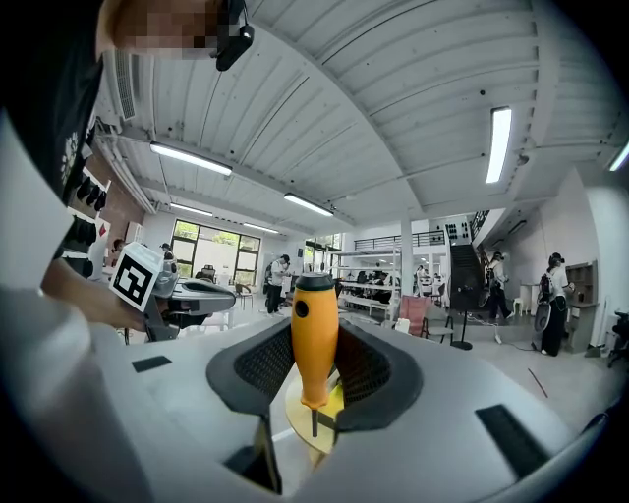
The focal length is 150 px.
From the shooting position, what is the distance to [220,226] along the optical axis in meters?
5.58

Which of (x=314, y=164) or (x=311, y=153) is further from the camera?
(x=314, y=164)

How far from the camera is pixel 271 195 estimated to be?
11.195 feet

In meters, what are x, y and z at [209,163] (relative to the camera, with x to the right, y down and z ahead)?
(-1.476, -1.173, 1.683)

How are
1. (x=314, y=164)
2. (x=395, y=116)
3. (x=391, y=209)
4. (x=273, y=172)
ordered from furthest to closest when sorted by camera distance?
1. (x=391, y=209)
2. (x=273, y=172)
3. (x=314, y=164)
4. (x=395, y=116)

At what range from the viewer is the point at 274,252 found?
20.143 ft

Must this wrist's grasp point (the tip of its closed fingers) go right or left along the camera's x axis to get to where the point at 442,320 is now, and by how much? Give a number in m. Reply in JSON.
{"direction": "right", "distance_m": 2.134}

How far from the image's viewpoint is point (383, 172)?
218.1cm

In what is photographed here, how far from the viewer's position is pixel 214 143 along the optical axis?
175.2 cm

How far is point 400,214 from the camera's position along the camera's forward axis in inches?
132.67

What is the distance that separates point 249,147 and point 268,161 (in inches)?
15.75

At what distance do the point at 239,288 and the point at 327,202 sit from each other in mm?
3735

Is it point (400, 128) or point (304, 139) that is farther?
point (304, 139)

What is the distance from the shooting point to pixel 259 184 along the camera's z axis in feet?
8.33

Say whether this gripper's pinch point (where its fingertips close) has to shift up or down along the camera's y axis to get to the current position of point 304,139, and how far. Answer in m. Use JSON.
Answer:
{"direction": "up", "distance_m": 1.489}

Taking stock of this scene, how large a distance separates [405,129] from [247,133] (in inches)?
78.84

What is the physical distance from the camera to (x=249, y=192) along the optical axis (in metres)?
3.25

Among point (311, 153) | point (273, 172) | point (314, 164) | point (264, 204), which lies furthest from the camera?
point (264, 204)

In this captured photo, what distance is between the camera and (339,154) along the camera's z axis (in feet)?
6.41

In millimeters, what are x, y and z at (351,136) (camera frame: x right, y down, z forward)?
(456, -1398, 1603)

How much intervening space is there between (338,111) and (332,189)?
64.75 inches

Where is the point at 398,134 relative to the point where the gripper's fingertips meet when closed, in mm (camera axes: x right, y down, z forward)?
(1021, -1430, 1317)

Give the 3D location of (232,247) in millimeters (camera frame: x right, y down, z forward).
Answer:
(-3528, -1, 5918)

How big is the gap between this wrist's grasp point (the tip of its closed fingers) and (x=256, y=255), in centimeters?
665.0

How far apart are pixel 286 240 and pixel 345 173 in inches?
179.62

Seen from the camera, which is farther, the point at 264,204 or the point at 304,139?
the point at 264,204

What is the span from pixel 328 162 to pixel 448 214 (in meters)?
2.80
